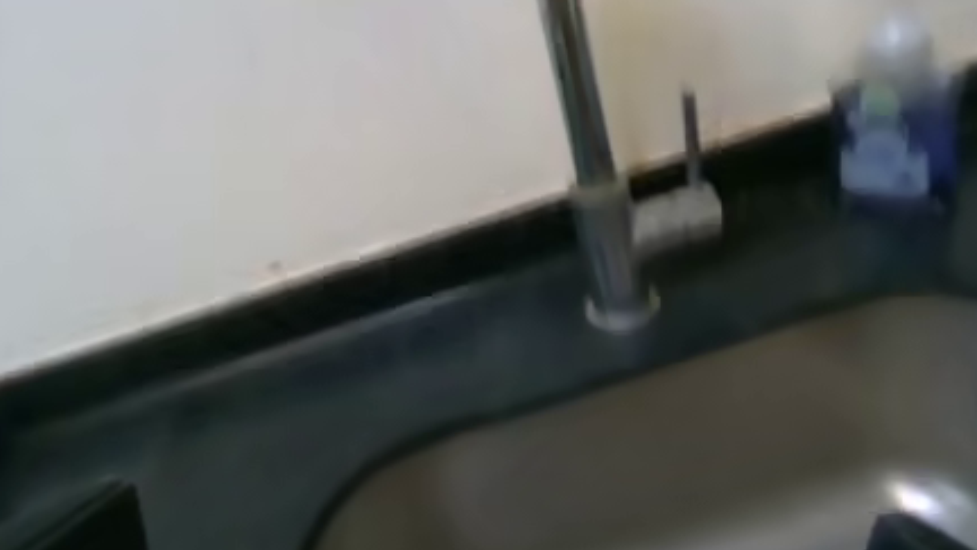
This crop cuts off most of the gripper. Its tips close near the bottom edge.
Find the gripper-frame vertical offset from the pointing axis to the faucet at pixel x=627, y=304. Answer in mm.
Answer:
Down 154 mm
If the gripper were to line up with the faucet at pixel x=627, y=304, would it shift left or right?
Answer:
Right
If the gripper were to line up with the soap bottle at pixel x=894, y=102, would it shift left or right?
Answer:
Right
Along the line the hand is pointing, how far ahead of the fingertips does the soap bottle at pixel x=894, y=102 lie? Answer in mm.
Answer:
378 mm
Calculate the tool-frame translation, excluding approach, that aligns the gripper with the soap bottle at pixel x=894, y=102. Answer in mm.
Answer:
Right 231 mm, down 43 mm
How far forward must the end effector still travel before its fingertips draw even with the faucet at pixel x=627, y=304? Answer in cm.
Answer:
32.3 cm
